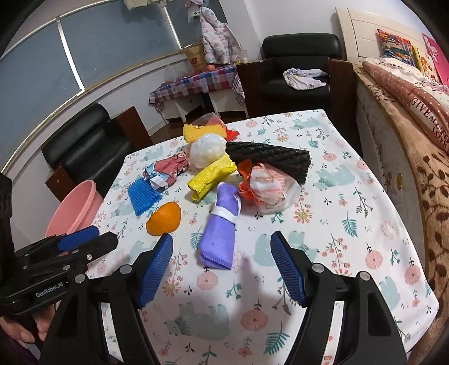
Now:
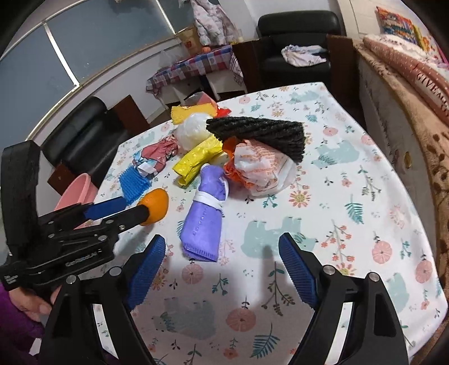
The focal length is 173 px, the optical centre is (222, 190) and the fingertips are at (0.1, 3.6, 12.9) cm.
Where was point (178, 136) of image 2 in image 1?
[192, 154]
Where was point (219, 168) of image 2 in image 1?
[233, 187]
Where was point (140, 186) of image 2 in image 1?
[150, 198]
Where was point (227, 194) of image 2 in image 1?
[240, 210]
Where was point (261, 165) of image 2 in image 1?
[273, 186]
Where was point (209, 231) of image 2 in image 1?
[226, 241]
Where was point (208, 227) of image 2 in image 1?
[225, 238]
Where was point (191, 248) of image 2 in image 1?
[210, 256]
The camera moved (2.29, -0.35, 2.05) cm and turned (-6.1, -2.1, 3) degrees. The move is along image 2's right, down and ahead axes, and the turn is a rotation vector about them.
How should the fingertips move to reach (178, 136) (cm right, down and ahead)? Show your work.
Same point in image 1: (192, 154)
Lens distortion: too large to triangulate
Depth ~ 24.4 cm
Right of the camera ~ -6.6 cm
Down from the camera ~ -8.0 cm
Offset = (right, down, depth) - fingertips = (-6.6, -8.0, 24.4) - (0.1, 3.6, 12.9) = (-6.7, -11.6, 11.5) cm
Between the fingers? no
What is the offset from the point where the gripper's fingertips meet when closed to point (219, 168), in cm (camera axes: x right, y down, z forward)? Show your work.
Same point in image 1: (233, 187)
Lens distortion: small
Without the rotation = (233, 187) rotated by (6.1, 2.1, -3) degrees = (239, 168)
Parallax in x = 239 - 219 = 20 px
Pixels from centre = 239 - 222 = 17 px
Depth = (focal length * move right - pixels from centre * move ahead) / parallax = (173 * 2.29 - 17 * 2.05) / 20 = (396.17 - 34.85) / 20 = 361.32 / 20 = 18.1 cm
Right of the camera = (x - centre x) * depth / focal length = (219 - 222) * 18.1 / 173 = -0.3 cm
Down from the camera = (y - centre y) * depth / focal length = (168 - 190) * 18.1 / 173 = -2.3 cm
Offset = (right, down, depth) - fingertips = (-0.3, -2.3, 18.1) - (0.1, 3.6, 12.9) = (-0.4, -5.9, 5.2) cm
Between the fingers? no
